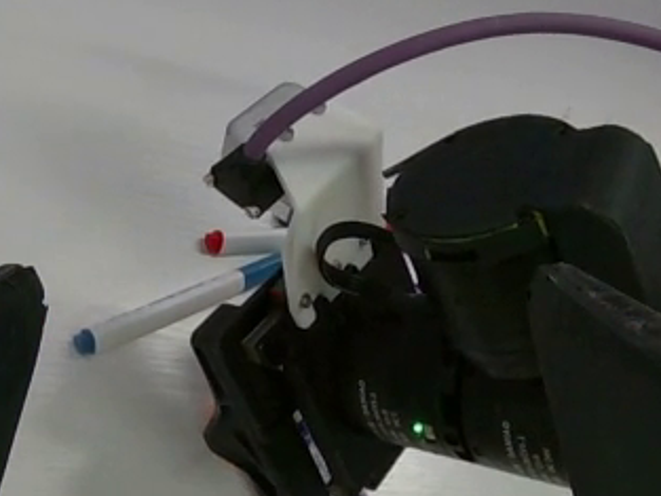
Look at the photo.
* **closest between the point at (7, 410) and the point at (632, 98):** point at (7, 410)
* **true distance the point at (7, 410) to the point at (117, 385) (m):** 0.262
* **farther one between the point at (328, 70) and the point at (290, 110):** point at (328, 70)
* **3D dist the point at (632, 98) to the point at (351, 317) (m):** 0.462
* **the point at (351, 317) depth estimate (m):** 0.305
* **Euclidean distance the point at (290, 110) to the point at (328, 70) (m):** 0.277
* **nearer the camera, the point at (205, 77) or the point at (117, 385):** point at (117, 385)
